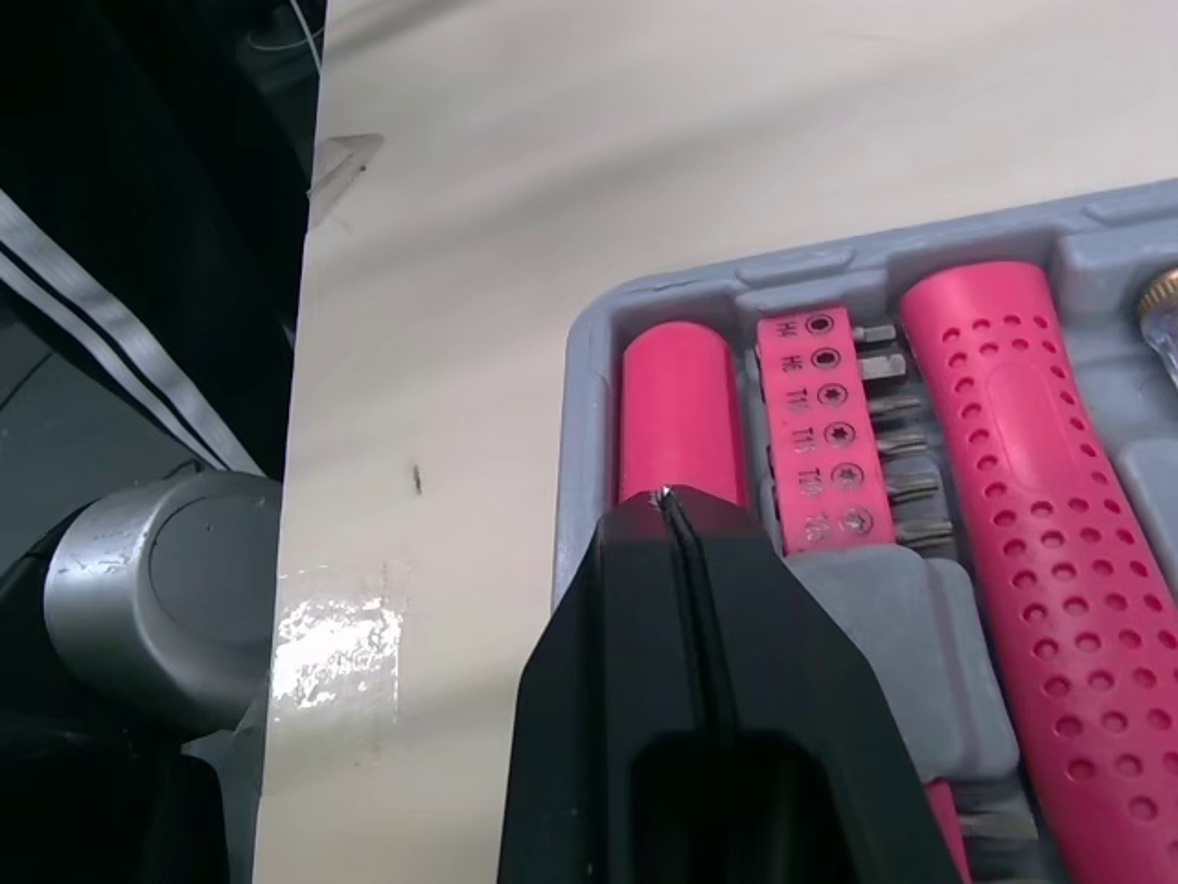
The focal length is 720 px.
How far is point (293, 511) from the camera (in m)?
0.162
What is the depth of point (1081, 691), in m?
0.092
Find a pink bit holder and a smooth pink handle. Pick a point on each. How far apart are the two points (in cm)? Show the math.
Pink bit holder: at (829, 433), depth ≈ 12.1 cm
Smooth pink handle: at (681, 415), depth ≈ 12.5 cm
Gap across the image ≈ 2.5 cm
Depth gap = 12.5 - 12.1 = 0.4 cm
Distance = √(gap across the image² + depth gap²) = √(2.5² + 0.4²) = 2.5 cm
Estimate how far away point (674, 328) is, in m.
0.137
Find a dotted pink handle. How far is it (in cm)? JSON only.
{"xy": [1013, 442], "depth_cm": 10.9}
